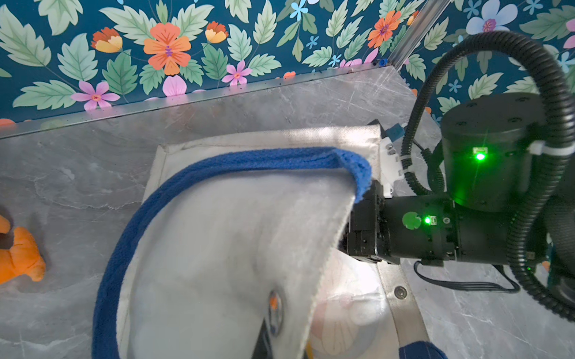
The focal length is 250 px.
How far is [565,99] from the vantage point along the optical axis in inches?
4.46

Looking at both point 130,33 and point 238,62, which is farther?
point 238,62

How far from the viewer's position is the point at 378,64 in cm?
68.7

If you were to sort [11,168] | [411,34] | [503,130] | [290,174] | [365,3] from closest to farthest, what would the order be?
1. [290,174]
2. [503,130]
3. [11,168]
4. [365,3]
5. [411,34]

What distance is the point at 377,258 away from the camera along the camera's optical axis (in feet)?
0.721

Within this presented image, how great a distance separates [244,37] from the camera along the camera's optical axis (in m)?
0.453

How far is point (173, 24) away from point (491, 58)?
658 mm

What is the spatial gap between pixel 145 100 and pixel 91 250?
0.830 ft

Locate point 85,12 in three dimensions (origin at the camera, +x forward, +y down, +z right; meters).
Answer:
(0.317, -0.202, -0.262)

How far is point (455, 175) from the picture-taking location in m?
0.170

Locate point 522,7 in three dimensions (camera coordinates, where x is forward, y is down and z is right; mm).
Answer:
(498, -318, 466)

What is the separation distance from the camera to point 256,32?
1.498 ft

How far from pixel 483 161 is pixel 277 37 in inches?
17.36

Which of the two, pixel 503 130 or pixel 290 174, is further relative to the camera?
pixel 503 130

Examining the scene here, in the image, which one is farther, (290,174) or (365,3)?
(365,3)

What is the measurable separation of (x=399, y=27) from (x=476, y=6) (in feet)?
0.514

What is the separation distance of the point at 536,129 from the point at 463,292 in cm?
40.4

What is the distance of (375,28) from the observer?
0.600 metres

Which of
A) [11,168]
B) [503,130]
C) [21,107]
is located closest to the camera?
[503,130]

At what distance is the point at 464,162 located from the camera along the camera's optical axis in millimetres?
160

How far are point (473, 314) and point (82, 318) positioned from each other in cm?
57.8

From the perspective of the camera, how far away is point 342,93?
22.97 inches

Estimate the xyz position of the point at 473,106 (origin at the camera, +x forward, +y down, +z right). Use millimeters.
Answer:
(164, -45, 123)
